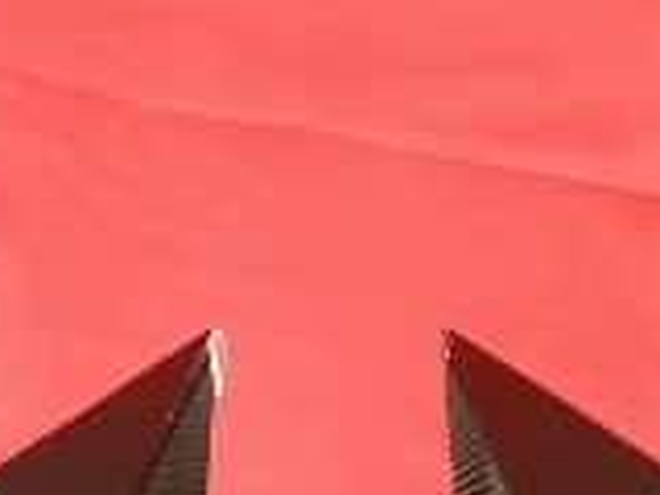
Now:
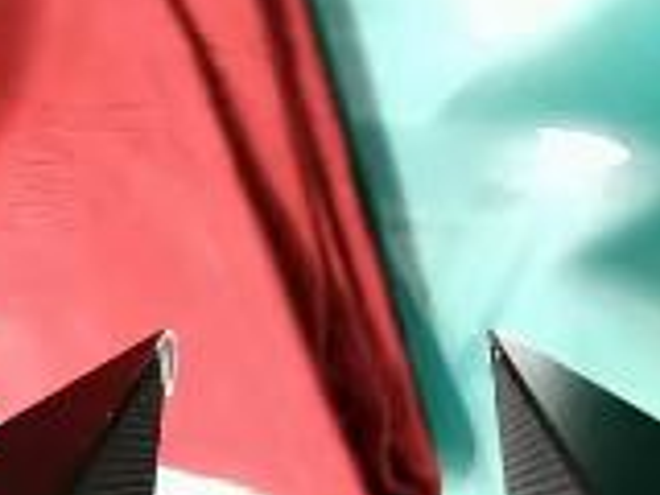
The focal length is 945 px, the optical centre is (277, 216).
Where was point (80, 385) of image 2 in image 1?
on the gripper
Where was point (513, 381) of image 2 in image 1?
on the gripper
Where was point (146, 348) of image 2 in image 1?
on the gripper
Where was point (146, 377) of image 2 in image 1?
on the gripper
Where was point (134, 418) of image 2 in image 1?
on the gripper
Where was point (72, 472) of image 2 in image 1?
on the gripper
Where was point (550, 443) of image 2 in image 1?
on the gripper
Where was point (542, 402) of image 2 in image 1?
on the gripper
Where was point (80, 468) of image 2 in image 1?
on the gripper
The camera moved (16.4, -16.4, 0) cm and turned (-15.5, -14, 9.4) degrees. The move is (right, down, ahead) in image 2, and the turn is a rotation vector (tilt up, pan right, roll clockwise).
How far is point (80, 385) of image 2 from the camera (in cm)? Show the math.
Match in image 1: it moves with the camera, so can't triangulate
Depth ≈ 14.0 cm
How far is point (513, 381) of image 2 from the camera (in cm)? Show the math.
Match in image 1: it moves with the camera, so can't triangulate
Depth ≈ 16.5 cm
